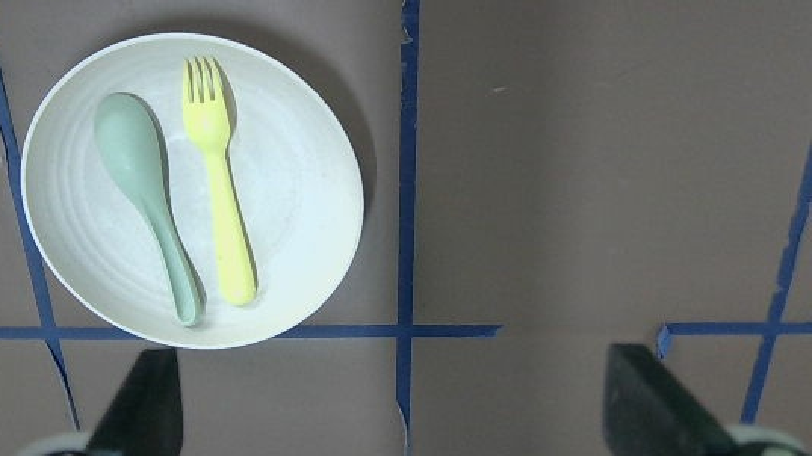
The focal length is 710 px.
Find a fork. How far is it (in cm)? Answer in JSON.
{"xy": [224, 201], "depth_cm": 42.2}
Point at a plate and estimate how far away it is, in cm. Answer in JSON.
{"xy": [300, 178], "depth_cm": 42.4}
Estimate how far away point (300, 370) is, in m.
0.48
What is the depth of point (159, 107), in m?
0.41
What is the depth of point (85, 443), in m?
0.11
